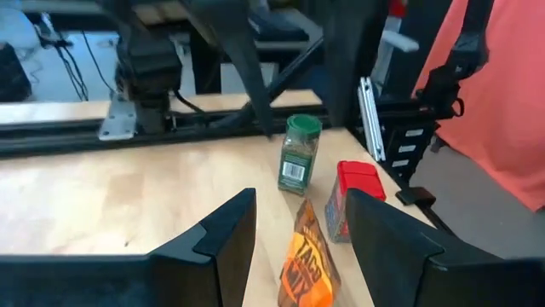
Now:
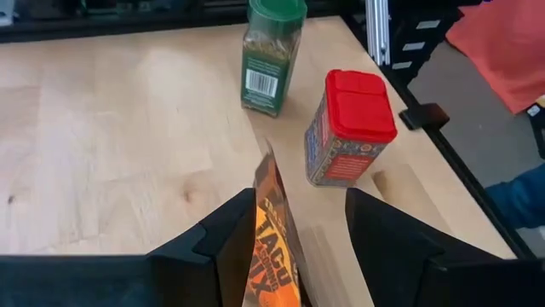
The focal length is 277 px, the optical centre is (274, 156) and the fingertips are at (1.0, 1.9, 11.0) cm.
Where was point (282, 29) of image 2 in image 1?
[307, 137]
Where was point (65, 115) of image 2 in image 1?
[159, 192]
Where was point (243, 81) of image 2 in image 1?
[281, 170]
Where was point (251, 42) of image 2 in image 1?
[288, 144]
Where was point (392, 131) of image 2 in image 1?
[383, 197]
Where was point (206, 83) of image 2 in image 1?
[253, 173]
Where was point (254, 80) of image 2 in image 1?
[288, 169]
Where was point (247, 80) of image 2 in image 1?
[283, 169]
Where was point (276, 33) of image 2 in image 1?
[303, 139]
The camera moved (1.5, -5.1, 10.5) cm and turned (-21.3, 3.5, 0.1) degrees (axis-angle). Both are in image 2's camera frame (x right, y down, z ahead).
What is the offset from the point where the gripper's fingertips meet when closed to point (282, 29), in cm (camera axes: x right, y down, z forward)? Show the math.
In image 1: (307, 137)
Lens distortion: small, but the parallax is too slight for a reliable depth
Estimated depth ≈ 20.6 cm
Right of the camera = (x − centre x) × depth / focal length = (282 − 274) × 20.6 / 277 = 0.6 cm
Down from the camera = (y − centre y) × depth / focal length = (29 − 156) × 20.6 / 277 = -9.4 cm
From the fingertips = (right, down, depth) − fingertips = (0.6, -9.4, 20.6) − (1.0, 1.9, 11.0) = (-0.4, -11.3, 9.6) cm
Between the fingers? no
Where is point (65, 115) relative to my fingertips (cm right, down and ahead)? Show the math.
In image 1: (159, 192)
Lens distortion: small
With the camera's turn undone = (159, 192) rotated by (21.3, -3.5, -0.1) degrees = (136, 87)
Disparity in x = 136 − 65 = 71 px
Pixels from centre = 136 − 274 = -138 px
Depth = (focal length × move right − pixels from centre × move ahead) / disparity = (277 × 1.5 − (-138) × 10.5) / 71 = (415.5 − (-1449)) / 71 = 1864.5 / 71 = 26.3 cm
Right of the camera ≈ -20.2 cm
Down from the camera ≈ -3.9 cm
From the fingertips = (right, down, depth) − fingertips = (-20.2, -3.9, 26.3) − (1.0, 1.9, 11.0) = (-21.2, -5.8, 15.3) cm
Between the fingers? no
